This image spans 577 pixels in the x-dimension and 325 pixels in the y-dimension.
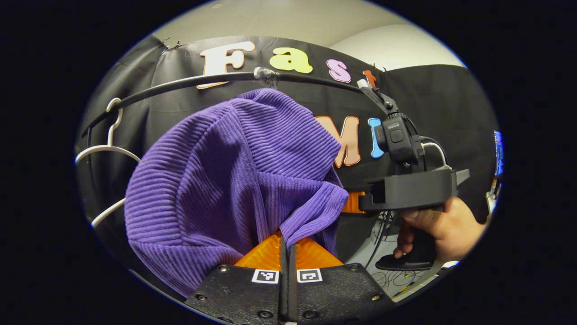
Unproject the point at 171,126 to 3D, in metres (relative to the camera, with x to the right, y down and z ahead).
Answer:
(-0.443, -0.168, 0.398)

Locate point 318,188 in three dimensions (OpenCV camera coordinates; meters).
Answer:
(0.028, 0.024, 0.129)

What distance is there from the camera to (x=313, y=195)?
12.8 centimetres

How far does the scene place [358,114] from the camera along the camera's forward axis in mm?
676

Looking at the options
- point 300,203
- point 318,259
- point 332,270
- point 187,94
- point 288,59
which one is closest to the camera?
point 332,270

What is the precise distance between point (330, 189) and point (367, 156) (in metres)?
0.721

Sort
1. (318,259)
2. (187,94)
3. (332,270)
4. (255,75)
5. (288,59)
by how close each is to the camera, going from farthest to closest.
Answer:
(288,59)
(187,94)
(255,75)
(318,259)
(332,270)

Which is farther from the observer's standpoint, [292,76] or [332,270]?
[292,76]

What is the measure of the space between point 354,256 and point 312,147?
1.207 m

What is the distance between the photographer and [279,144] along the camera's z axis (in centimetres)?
13.0

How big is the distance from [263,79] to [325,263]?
25.3cm

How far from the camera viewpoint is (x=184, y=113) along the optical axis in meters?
0.420

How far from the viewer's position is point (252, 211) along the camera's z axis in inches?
4.65

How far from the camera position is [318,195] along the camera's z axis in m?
0.125

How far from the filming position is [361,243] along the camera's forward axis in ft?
2.563

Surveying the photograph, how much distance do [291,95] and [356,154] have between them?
0.457 metres

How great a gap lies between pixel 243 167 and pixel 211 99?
1.703 feet

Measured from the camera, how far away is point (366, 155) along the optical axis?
2.338 ft

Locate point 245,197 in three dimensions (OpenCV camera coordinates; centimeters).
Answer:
(-3.5, 3.1, 11.4)

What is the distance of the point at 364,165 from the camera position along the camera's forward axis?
28.12 inches

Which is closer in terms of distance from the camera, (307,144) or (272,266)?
(272,266)

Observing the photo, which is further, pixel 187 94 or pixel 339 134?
pixel 339 134

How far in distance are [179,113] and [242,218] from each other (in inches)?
21.81
